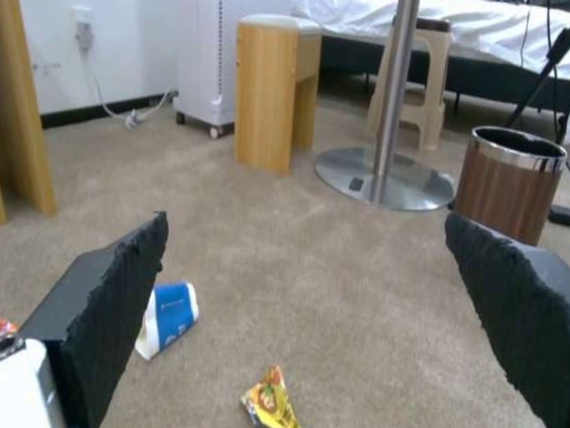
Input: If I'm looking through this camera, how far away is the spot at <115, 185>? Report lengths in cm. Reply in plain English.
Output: The spot at <115, 185> lies at roughly 112.3 centimeters from the camera.
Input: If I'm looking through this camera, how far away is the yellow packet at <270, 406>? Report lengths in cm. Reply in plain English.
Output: The yellow packet at <270, 406> lies at roughly 52.3 centimeters from the camera.
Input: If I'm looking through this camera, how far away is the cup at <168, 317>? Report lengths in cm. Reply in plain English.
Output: The cup at <168, 317> lies at roughly 61.0 centimeters from the camera.
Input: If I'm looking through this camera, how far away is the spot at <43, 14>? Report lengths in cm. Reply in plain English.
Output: The spot at <43, 14> lies at roughly 140.2 centimeters from the camera.
